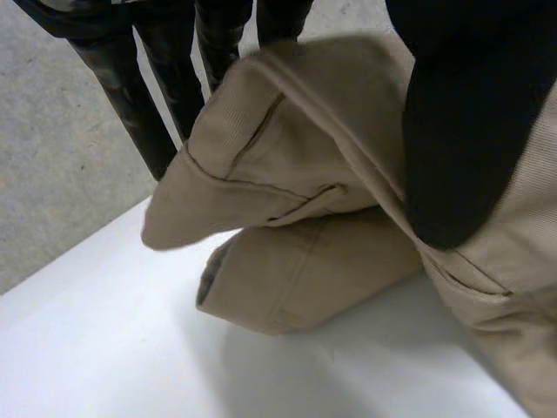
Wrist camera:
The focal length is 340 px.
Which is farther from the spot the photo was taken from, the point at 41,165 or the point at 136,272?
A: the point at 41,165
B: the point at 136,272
A
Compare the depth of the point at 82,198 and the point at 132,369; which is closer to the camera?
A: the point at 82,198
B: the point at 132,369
B
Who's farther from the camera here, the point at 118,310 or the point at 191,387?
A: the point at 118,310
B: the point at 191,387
A
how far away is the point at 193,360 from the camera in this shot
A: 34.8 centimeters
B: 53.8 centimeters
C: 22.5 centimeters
C
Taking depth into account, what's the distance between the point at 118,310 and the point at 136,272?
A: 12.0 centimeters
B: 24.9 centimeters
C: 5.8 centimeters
C
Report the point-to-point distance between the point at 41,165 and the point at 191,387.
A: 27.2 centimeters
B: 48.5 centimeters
B
